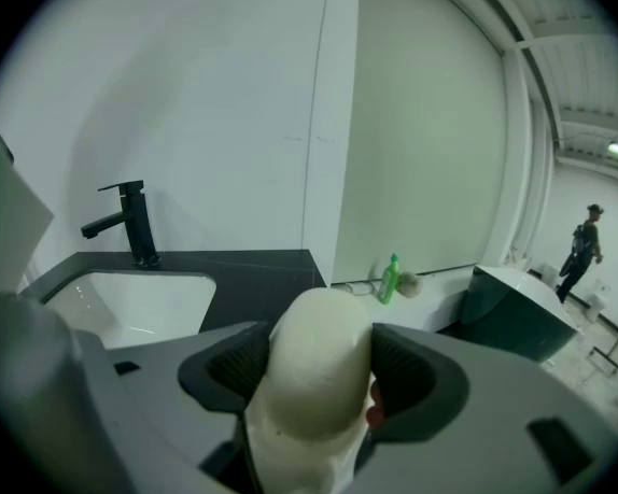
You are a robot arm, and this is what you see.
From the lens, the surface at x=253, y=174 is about 32 centimetres away.
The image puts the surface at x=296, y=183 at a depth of 35 centimetres.
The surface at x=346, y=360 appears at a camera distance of 8 centimetres.
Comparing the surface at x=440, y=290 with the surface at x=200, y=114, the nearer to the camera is the surface at x=200, y=114.
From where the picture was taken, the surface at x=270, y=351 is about 9 centimetres away.
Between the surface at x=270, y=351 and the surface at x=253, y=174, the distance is 33 centimetres.
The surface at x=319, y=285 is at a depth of 27 centimetres.
